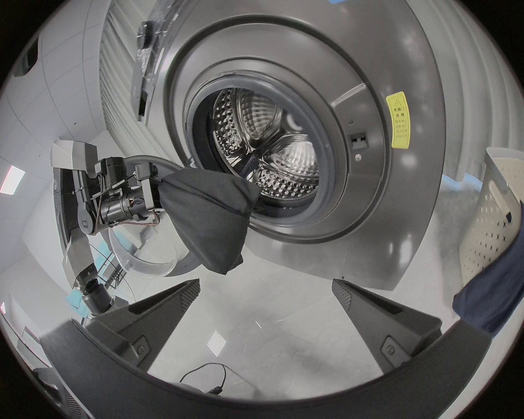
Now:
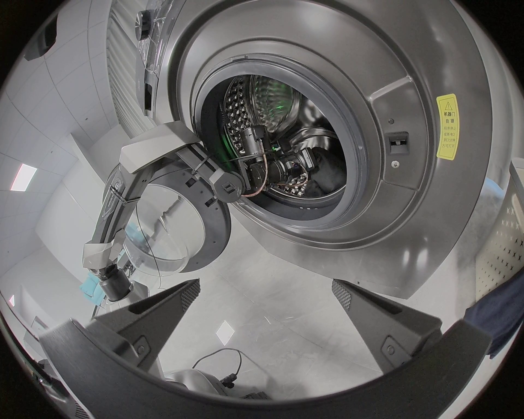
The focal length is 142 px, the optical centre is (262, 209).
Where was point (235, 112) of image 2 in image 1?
[223, 120]
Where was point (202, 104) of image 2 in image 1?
[194, 112]
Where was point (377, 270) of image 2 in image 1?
[358, 262]
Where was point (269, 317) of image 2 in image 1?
[259, 319]
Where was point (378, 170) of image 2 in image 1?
[344, 165]
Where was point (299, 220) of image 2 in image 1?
[281, 218]
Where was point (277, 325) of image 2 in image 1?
[267, 326]
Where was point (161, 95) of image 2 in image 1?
[156, 102]
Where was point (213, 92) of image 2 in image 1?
[204, 102]
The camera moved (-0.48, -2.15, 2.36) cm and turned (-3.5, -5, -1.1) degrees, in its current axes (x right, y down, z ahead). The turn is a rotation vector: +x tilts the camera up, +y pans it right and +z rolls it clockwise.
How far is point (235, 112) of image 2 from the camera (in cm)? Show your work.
Same point in image 1: (223, 120)
Lens distortion: too large to triangulate
Estimated depth ≈ 26.7 cm
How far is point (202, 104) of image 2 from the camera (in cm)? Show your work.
Same point in image 1: (194, 112)
Lens distortion: too large to triangulate
Estimated depth ≈ 18.3 cm
